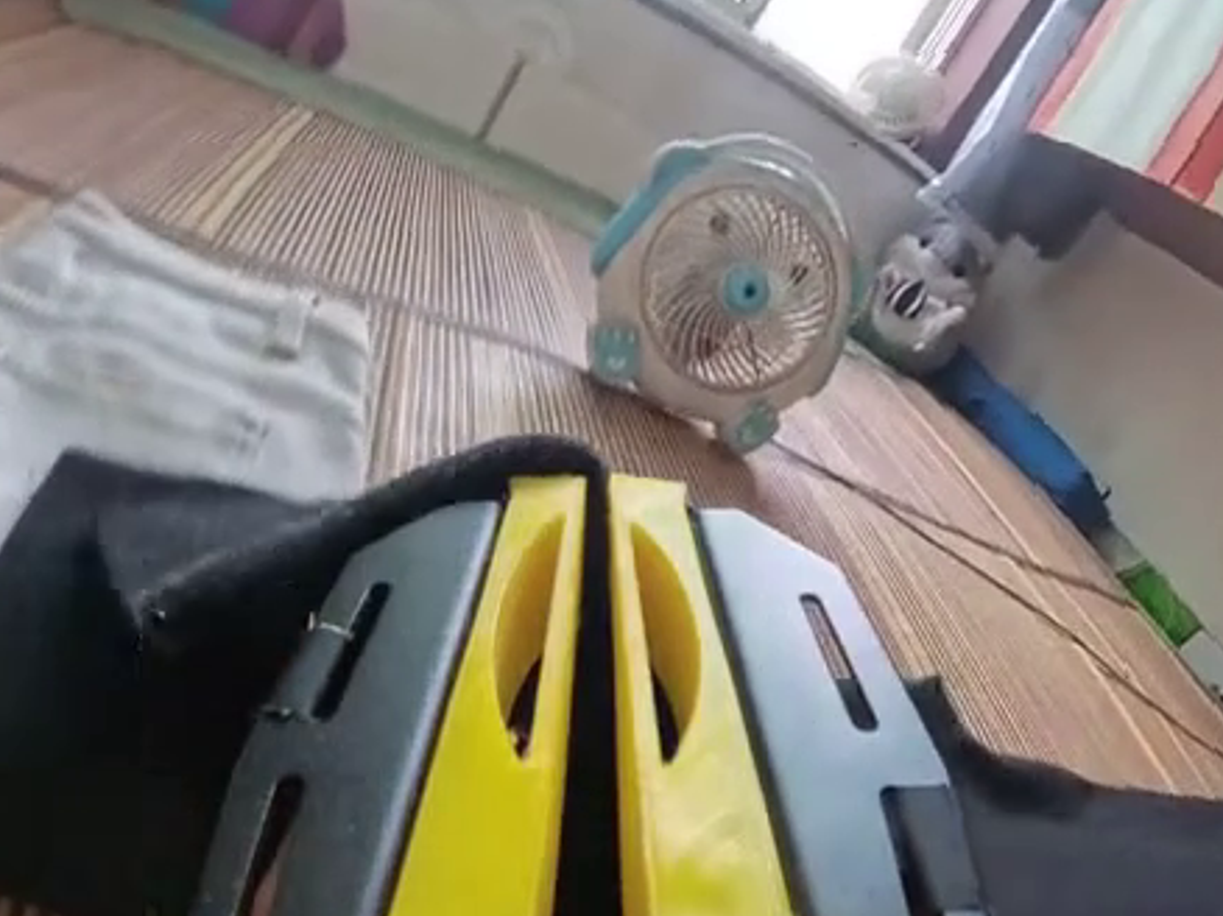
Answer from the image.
Give me the depth of the fan at column 732, row 280. In centimetres, please. Roughly is fine. Don't use digits.
ninety-one centimetres
is the fan at column 732, row 280 thinner than 50 centimetres across
yes
